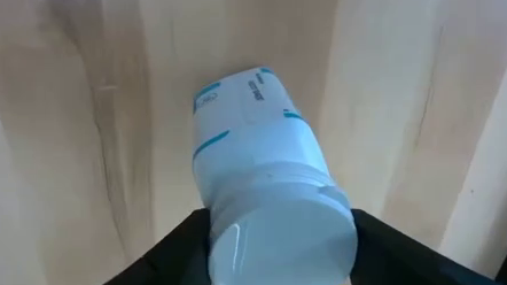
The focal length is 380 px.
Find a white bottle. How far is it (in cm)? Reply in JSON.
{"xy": [282, 231], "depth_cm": 8.7}
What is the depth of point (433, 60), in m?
0.166
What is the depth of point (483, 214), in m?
0.220
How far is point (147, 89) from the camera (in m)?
0.150
